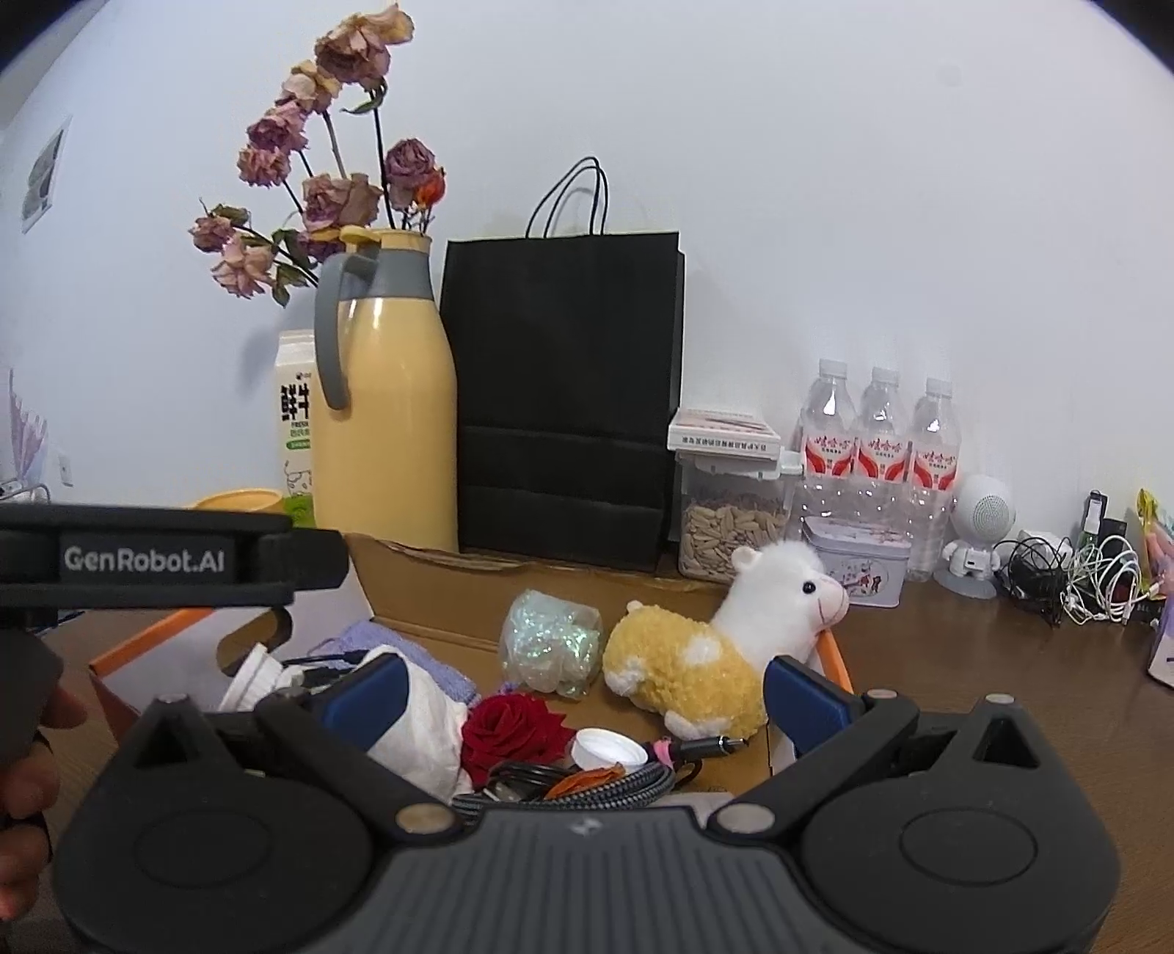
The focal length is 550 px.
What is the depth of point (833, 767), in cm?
6.6
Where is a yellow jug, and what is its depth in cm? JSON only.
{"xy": [385, 382], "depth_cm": 41.2}
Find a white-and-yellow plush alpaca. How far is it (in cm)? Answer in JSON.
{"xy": [698, 674], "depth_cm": 25.5}
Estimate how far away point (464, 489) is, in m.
0.57
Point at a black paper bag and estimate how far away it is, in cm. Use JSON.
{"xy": [564, 332], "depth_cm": 50.5}
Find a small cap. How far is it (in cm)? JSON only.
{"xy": [596, 746], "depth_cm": 20.4}
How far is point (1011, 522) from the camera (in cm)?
47.3
